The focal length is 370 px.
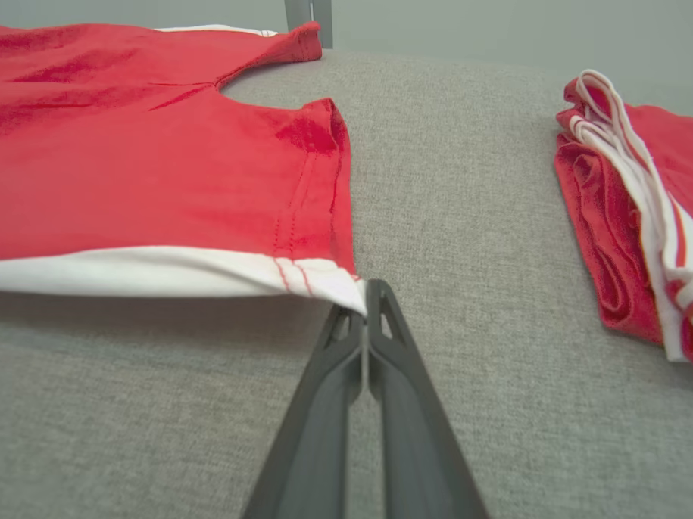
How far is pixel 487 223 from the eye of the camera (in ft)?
0.535

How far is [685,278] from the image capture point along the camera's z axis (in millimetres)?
114

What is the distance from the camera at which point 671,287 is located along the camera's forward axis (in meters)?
0.122

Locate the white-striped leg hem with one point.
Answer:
[313,277]

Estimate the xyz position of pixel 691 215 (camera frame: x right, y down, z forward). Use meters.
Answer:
(0.131, -0.017, 0.137)

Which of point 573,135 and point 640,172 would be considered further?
point 573,135

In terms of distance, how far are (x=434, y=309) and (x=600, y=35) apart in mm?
571

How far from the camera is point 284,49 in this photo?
25.5 cm

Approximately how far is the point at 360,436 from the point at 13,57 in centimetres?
29.6

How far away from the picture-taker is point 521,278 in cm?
14.7

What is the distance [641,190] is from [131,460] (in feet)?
0.661

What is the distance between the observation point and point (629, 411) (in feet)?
0.385

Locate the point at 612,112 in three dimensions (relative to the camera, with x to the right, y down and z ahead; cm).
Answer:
(12.6, -7.0, 17.3)

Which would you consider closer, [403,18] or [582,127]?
[582,127]

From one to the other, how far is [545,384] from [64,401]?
0.157 metres

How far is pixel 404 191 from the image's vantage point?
17.6 cm

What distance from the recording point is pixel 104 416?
4.58 inches

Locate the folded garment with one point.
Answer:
(692, 225)

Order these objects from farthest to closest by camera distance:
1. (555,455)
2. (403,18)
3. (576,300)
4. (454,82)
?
(403,18)
(454,82)
(576,300)
(555,455)
